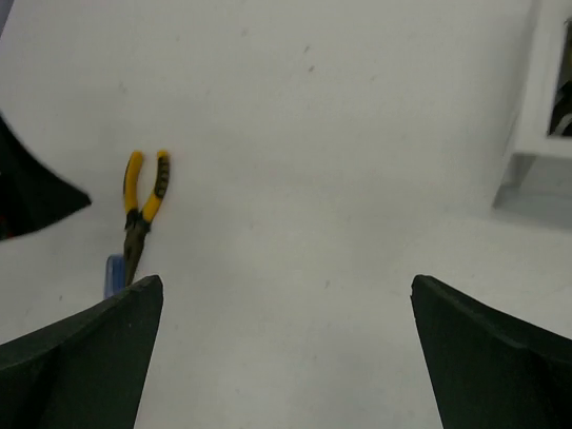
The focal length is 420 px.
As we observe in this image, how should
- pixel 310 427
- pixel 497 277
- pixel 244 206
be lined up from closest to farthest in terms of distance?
pixel 497 277 < pixel 310 427 < pixel 244 206

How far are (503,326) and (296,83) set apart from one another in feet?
1.301

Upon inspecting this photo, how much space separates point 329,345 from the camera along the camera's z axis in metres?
0.370

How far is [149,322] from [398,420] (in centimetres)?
27.8

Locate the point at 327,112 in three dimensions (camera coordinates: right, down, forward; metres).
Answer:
(0.042, -0.105, 0.429)

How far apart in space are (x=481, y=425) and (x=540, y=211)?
0.296 meters

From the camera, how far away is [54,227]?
529 mm

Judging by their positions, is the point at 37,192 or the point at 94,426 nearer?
the point at 94,426

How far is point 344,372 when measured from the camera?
1.180 feet

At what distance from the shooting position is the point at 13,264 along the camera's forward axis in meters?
0.541

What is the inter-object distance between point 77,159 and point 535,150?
51.9cm

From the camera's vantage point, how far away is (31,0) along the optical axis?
2.198ft

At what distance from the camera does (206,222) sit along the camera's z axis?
17.64 inches

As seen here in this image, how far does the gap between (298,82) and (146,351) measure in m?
0.372

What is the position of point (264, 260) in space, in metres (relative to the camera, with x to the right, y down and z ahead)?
(-0.021, 0.046, 0.413)

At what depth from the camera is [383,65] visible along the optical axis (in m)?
0.419

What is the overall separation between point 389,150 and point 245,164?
0.152 meters

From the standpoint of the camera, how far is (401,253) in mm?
367

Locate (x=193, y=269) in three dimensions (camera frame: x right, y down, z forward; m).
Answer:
(-0.098, 0.058, 0.440)

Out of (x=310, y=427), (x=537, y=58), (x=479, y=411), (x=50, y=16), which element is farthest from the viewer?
(x=50, y=16)

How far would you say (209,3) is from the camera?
0.527 metres

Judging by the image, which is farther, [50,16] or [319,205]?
[50,16]

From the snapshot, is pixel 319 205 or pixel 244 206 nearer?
pixel 319 205
